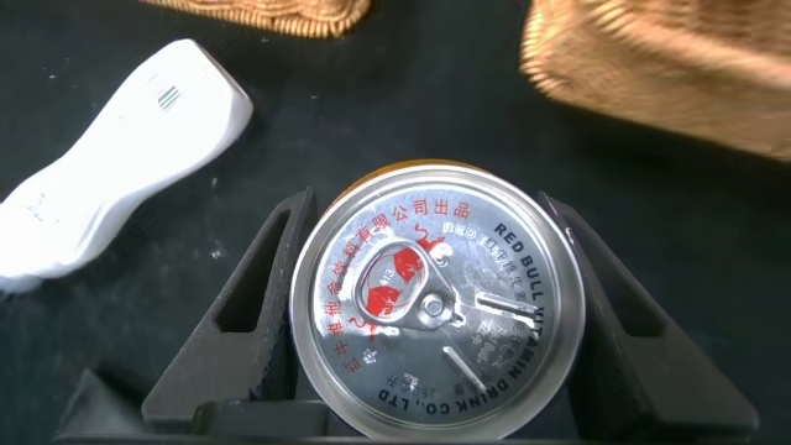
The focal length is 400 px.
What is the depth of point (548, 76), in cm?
18.3
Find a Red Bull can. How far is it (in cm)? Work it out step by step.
Position in the image: (438, 308)
Endpoints: (291, 300), (582, 300)
Size in the image = 582 - 291 = 291 px
Physical size: about 6.6 cm
Distance = focal length * physical size / size in the image = 400 * 6.6 / 291 = 9.1 cm
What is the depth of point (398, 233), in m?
0.093
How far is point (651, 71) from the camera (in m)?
0.143
